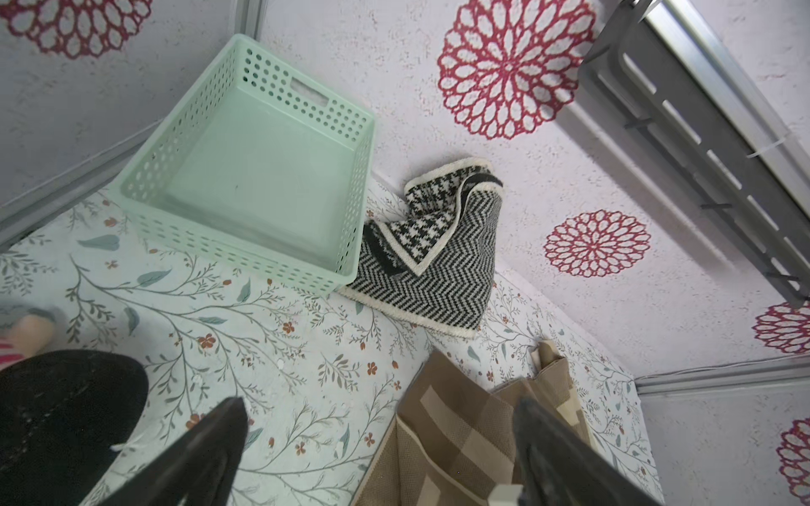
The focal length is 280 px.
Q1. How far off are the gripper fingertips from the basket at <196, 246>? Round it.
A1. About 0.32 m.

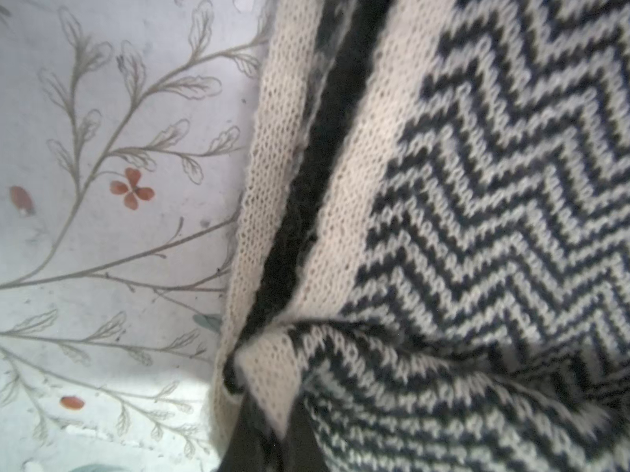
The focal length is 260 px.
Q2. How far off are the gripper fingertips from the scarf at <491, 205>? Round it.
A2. About 0.09 m.

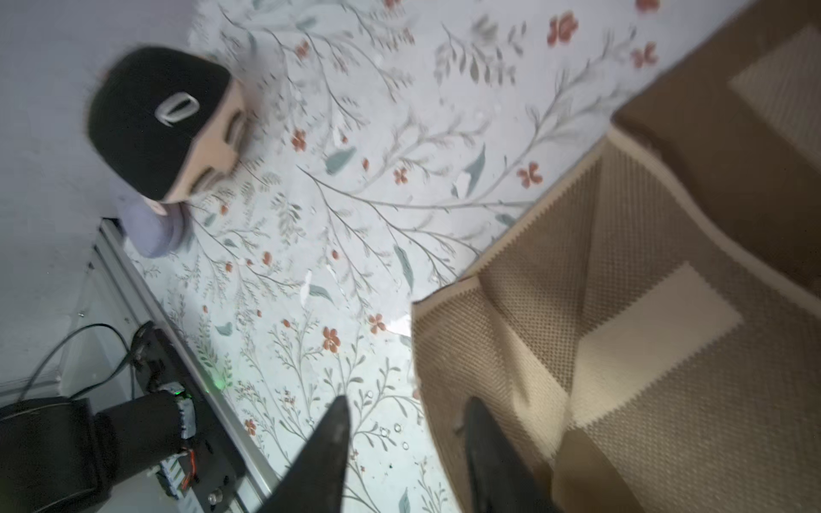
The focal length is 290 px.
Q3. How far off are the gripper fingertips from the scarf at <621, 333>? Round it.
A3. About 0.12 m.

